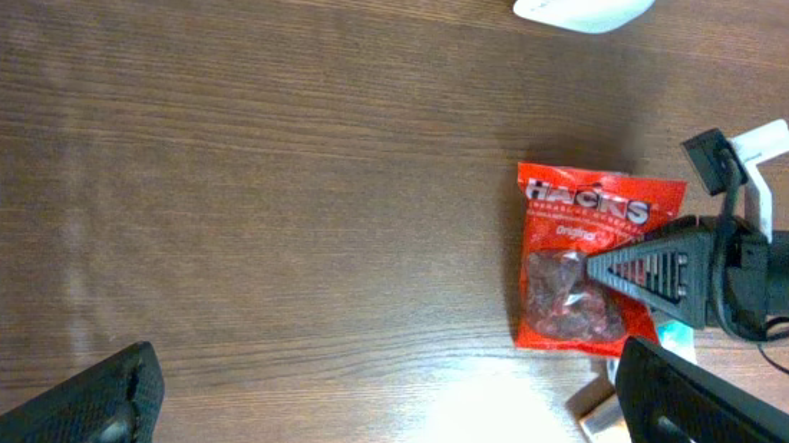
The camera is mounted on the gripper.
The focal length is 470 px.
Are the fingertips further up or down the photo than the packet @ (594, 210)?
Down.

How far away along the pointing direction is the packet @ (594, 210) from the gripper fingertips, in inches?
9.9in.

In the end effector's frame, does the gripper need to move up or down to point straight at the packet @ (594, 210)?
Down.

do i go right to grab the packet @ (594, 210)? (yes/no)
Yes.

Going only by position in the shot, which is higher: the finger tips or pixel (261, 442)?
The finger tips.

